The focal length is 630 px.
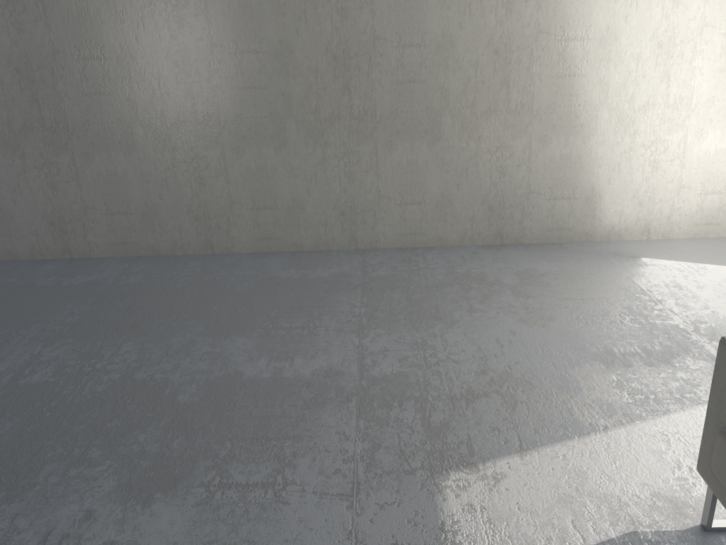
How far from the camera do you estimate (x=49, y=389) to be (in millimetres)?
2720

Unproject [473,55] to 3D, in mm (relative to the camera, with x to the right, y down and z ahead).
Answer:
(688, -1343, 3898)

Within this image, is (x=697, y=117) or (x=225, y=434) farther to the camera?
(x=697, y=117)

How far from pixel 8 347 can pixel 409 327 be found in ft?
6.56

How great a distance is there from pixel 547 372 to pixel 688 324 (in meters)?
0.90

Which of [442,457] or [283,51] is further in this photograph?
[283,51]

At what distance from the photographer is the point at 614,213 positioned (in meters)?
4.24

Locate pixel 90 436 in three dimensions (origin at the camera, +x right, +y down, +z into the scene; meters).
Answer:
(-1.03, 0.62, 2.39)

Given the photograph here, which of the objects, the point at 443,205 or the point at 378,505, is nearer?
the point at 378,505

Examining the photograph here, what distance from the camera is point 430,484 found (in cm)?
206

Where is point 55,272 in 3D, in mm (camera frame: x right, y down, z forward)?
(-2019, 2, 4131)

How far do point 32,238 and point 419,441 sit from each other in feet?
11.0

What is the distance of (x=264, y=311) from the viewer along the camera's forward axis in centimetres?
342

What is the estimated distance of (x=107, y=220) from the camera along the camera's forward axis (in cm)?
430

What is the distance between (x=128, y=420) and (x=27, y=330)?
1214 millimetres

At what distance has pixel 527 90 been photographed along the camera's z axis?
3970mm

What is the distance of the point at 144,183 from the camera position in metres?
4.21

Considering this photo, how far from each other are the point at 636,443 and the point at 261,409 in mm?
1402

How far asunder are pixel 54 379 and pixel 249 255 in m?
1.72

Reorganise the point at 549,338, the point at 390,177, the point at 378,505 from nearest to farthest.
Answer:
the point at 378,505
the point at 549,338
the point at 390,177

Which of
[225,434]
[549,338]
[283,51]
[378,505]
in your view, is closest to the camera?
[378,505]

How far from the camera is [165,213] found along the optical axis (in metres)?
4.28

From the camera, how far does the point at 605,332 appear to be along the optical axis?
119 inches
